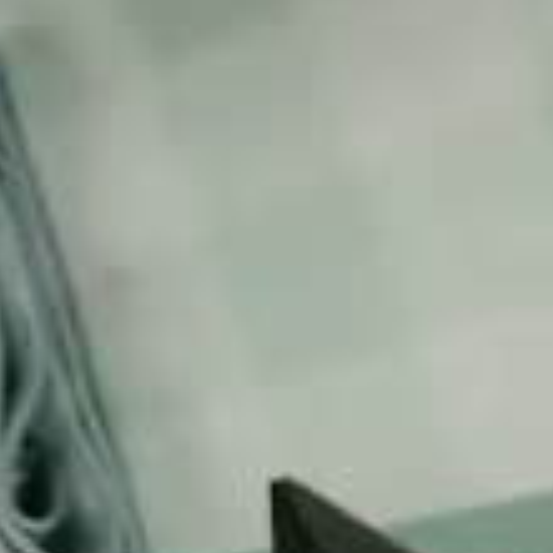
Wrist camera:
Estimate the distance from the camera to the point at (218, 444).
A. 2.5 inches
B. 1.2 inches
C. 5.2 inches
D. 11.2 inches
D. 11.2 inches
Quick sanity check: the point at (289, 198) more than 20 inches out from the camera?
A. No
B. Yes
A. No
Where along the depth axis is the point at (113, 354), counting from the camera?
A. 8.2 inches
B. 11.5 inches
B. 11.5 inches
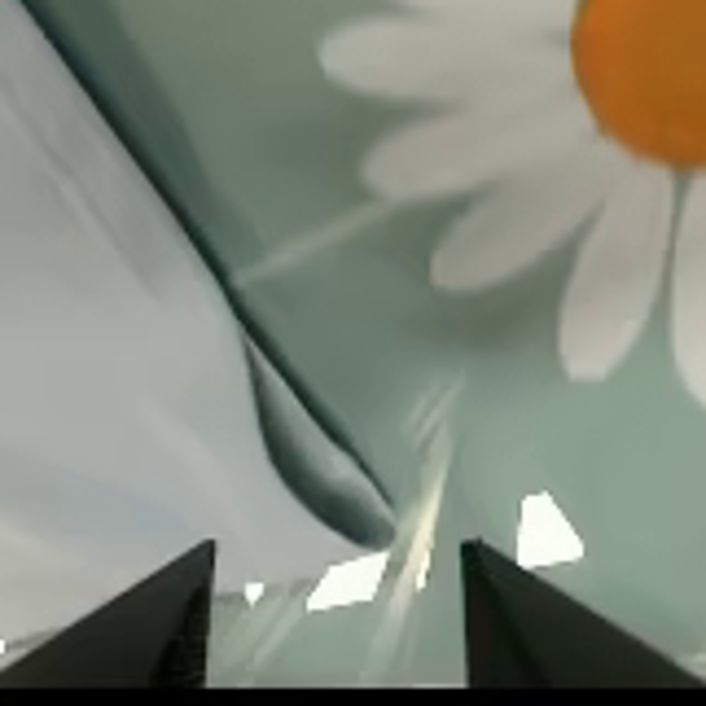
Estimate the distance from the camera to the point at (440, 265).
A. 7.5 inches
B. 2.0 inches
C. 14.4 inches
D. 3.9 inches
A. 7.5 inches
Quick sanity check: the point at (585, 458) more than 4.1 inches out from the camera?
A. No
B. Yes
B. Yes
Where along the depth axis is the point at (471, 410), counting from the camera?
A. 3.3 inches
B. 5.2 inches
C. 8.1 inches
C. 8.1 inches
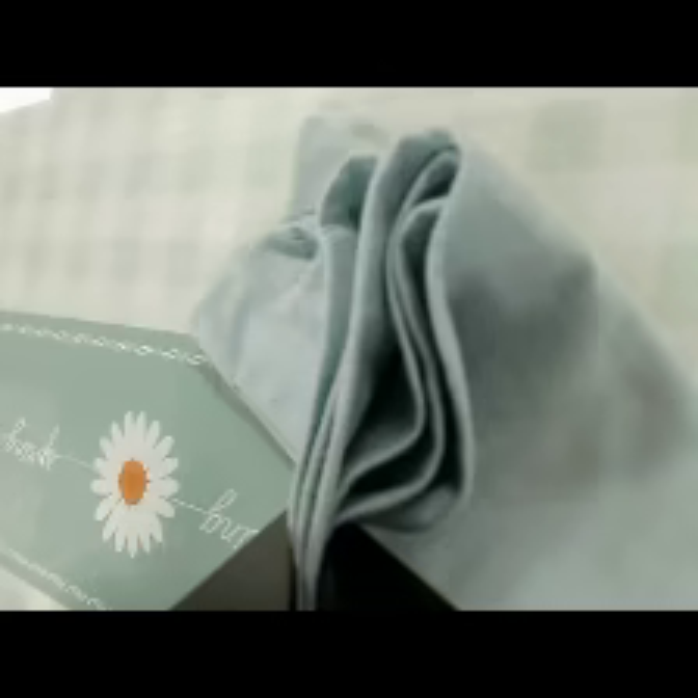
Estimate the distance from the camera to the point at (23, 419).
A. 28.6 inches
B. 13.0 inches
A. 28.6 inches
Quick sanity check: the point at (132, 521) more than 40 inches out from the camera?
A. Yes
B. No
B. No
Where along the depth axis is the point at (627, 306), counting from the camera?
A. 9.3 inches
B. 20.6 inches
C. 13.8 inches
D. 30.7 inches
C. 13.8 inches
